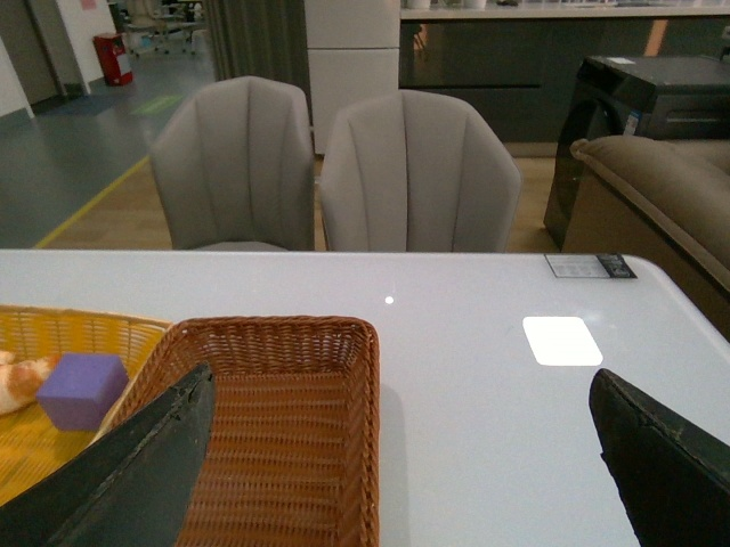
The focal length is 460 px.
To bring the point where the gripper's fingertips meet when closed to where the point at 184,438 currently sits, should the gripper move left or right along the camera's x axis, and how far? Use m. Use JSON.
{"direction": "left", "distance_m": 0.042}

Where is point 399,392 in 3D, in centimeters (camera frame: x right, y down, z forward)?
(4.1, 13.4, 53.7)

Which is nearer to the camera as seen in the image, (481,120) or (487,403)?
(487,403)

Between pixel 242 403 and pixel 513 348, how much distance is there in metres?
0.36

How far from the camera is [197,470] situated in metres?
0.09

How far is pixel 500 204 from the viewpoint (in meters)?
1.04

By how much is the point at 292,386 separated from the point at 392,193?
654 mm

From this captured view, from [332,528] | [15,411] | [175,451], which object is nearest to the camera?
[175,451]

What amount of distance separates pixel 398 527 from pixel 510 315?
0.38 meters

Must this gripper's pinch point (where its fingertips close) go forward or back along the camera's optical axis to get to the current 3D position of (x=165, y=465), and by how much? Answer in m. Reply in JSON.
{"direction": "back", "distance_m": 0.022}

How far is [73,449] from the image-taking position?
46.4cm

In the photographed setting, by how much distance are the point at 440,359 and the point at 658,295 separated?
0.41m

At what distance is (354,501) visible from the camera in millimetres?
379

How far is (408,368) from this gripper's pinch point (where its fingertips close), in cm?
48.2

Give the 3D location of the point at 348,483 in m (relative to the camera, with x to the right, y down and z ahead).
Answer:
(-0.015, 0.185, 0.408)

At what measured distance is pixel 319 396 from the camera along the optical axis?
516 millimetres

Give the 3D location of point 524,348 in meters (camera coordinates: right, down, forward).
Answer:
(0.217, 0.095, 0.620)

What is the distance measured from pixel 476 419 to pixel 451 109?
749mm

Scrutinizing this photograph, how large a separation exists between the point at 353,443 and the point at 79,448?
28.5 centimetres

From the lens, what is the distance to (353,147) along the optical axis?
3.389 feet

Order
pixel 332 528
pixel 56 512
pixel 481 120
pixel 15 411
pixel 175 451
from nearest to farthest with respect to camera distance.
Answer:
pixel 56 512
pixel 175 451
pixel 332 528
pixel 15 411
pixel 481 120

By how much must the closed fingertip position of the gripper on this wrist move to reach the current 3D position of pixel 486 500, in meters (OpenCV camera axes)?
(0.107, 0.188, 0.327)

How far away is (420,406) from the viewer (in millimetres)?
520

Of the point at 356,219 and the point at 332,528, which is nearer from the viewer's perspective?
the point at 332,528

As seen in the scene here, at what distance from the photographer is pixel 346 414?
493 mm

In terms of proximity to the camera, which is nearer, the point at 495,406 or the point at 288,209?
the point at 495,406

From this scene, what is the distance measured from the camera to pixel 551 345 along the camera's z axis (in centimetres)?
62.7
